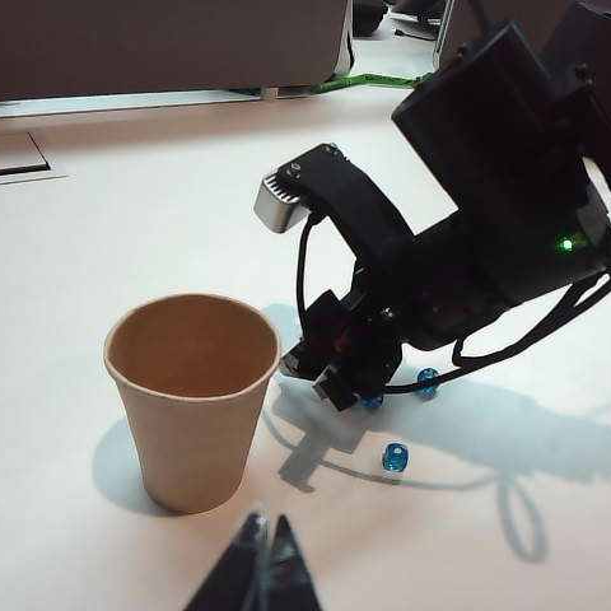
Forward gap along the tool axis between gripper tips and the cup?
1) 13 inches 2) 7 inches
2) 7 inches

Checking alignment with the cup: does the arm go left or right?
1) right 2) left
2) left

